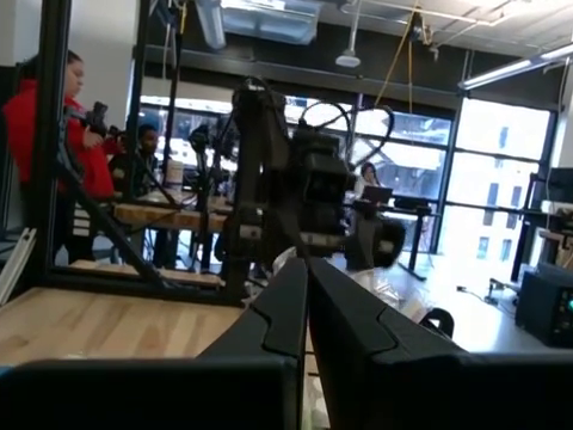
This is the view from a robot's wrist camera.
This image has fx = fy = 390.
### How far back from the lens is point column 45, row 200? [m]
0.665 m.

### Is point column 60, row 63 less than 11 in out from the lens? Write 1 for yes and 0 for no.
0

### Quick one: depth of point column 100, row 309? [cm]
The depth is 63.1 cm.

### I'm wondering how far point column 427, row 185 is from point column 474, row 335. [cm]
approx 217.1 cm

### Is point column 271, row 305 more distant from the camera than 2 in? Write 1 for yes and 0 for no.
1

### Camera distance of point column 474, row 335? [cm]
Depth: 287.8 cm.

